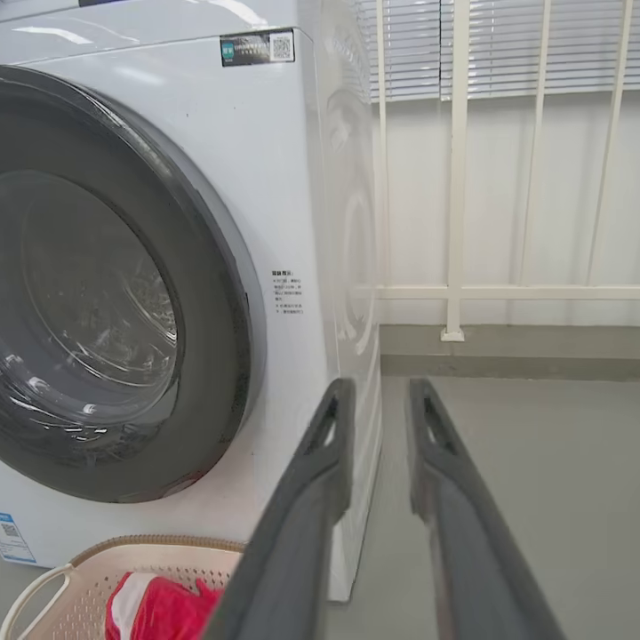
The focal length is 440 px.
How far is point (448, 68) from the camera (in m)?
1.217
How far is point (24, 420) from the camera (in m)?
0.560
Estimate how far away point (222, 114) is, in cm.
39.1
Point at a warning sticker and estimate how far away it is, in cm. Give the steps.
Pixel: (285, 283)
Endpoints: (287, 270), (287, 314)
Size in pixels = 314 - 270 = 44 px
Real size ~ 4.5 cm
Distance from the camera = focal length * real size / size in pixels = 440 * 4.5 / 44 = 45.0 cm
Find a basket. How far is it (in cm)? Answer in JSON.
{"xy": [187, 558], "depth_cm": 59.9}
